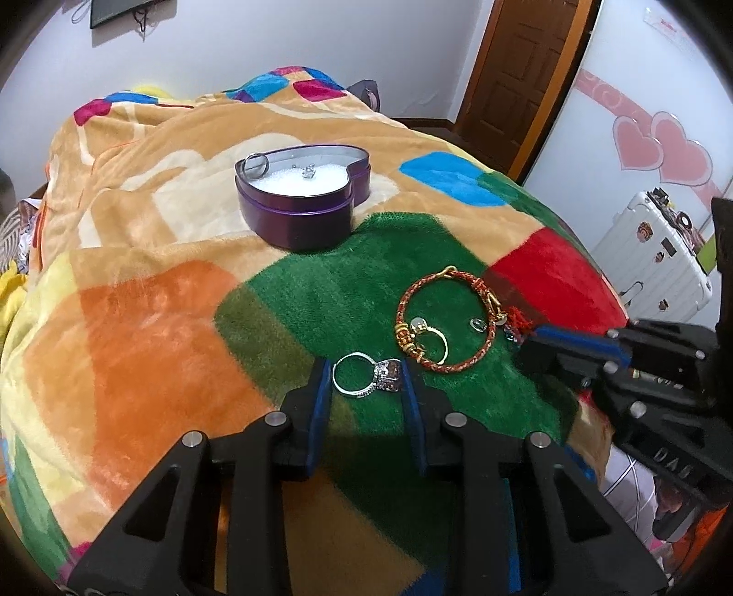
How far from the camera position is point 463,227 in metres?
0.179

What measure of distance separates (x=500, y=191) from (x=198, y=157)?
302 mm

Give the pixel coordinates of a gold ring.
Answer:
(433,342)

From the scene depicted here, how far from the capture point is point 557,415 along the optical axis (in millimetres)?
114

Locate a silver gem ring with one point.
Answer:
[367, 376]

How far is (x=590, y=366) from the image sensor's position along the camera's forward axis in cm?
9.3

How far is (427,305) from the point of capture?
0.146 metres

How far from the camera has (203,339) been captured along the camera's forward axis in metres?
0.103

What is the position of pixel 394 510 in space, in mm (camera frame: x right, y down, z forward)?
(10, 77, 79)

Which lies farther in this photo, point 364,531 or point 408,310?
point 408,310

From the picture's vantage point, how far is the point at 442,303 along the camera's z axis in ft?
0.484

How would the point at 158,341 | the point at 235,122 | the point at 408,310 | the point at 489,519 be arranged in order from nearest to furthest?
the point at 489,519 → the point at 158,341 → the point at 408,310 → the point at 235,122

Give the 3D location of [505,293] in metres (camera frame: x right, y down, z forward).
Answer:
(0.084, -0.002, 0.158)

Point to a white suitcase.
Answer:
(660,257)

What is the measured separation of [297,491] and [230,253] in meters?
0.134

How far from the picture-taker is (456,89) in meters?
1.654

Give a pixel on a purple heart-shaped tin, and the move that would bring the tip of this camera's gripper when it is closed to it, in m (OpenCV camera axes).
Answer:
[303, 202], offset (-0.034, -0.084, 0.010)

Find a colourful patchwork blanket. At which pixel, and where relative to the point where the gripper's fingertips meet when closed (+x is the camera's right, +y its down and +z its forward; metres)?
(138,321), offset (-0.110, -0.022, -0.028)

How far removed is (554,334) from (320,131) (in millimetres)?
292

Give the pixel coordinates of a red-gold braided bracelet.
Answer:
[442,319]

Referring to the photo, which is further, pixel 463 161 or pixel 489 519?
pixel 463 161

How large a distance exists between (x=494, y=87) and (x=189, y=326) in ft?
7.039

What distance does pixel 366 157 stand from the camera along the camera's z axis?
18.6 cm
